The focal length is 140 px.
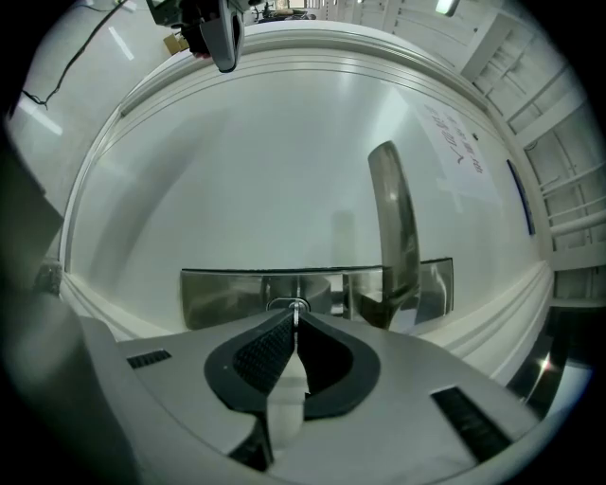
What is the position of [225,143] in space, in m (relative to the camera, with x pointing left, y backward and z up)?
(0.110, -0.167, 0.141)

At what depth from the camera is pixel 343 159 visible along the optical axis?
16.0cm

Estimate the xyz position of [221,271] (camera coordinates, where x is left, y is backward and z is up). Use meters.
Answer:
(0.086, -0.137, -0.032)

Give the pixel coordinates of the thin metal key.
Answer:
(296, 306)

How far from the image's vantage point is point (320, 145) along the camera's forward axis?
16.3 cm

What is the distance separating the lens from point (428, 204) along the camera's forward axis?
150 mm

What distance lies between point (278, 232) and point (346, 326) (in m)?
0.104

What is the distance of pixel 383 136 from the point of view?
0.551 ft

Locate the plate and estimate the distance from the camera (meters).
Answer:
[222,296], 0.130 meters

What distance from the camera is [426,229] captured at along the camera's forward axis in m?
0.145

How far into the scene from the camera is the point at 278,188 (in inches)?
6.03

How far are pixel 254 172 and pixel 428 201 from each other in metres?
0.228

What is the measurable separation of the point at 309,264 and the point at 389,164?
10.8cm

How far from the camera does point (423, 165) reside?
0.161 meters

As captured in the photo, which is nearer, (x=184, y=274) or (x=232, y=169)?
(x=184, y=274)

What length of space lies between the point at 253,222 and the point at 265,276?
0.191 ft

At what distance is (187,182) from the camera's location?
157 mm

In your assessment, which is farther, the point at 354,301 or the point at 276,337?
the point at 354,301

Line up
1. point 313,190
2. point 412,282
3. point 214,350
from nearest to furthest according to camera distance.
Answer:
point 214,350
point 412,282
point 313,190

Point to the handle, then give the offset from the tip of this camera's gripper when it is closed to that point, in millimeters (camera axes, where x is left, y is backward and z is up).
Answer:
[395,223], offset (-64, 28, 64)
